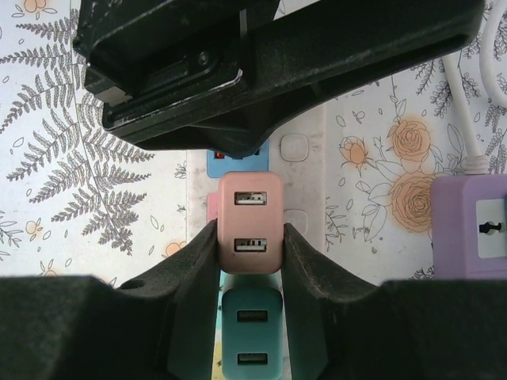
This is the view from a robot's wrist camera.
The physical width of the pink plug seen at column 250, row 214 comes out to 2.5cm.
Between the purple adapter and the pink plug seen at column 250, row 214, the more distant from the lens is the purple adapter.
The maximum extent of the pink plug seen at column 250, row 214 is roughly 3.9cm.
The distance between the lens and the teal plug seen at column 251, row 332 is 12.5cm.
